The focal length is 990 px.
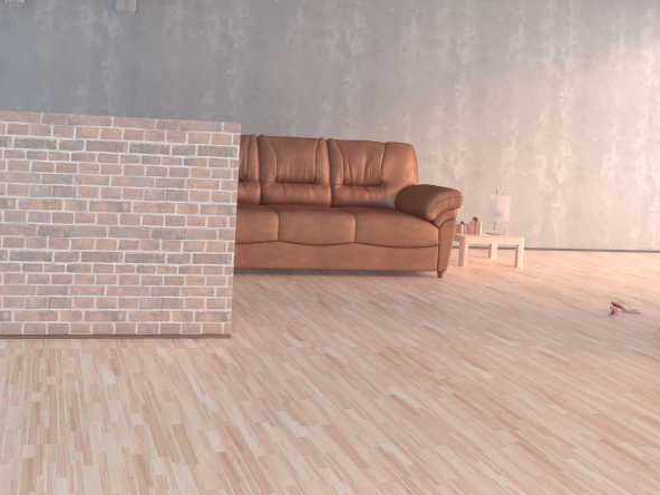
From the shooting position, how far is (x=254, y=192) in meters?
7.38

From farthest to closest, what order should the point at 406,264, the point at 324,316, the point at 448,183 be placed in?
the point at 448,183 → the point at 406,264 → the point at 324,316

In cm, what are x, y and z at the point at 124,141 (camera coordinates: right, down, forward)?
(-97, -50, 462)

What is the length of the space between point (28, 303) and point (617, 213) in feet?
21.4

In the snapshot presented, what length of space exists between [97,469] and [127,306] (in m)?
1.79

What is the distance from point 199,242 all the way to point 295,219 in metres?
2.14

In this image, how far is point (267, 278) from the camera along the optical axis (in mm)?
6799

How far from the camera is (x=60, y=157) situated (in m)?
4.55

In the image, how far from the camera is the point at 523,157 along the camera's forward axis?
30.2ft

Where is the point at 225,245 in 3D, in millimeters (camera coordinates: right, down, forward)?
(-510, -9, 4828)

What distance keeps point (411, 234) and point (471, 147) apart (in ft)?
7.32

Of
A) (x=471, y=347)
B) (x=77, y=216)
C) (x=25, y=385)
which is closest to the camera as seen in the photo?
(x=25, y=385)

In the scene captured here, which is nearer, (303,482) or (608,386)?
(303,482)

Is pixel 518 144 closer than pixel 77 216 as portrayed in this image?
No

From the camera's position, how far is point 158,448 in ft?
10.6

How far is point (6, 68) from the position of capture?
7.85 metres

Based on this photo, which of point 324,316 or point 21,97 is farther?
point 21,97

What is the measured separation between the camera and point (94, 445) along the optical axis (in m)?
3.23

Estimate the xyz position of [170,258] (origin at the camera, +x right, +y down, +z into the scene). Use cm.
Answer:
(-77, 5, 476)

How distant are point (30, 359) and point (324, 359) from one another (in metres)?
1.30

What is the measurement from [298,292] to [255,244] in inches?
27.2

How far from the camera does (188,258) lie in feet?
15.7

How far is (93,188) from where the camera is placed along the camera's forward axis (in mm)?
4613
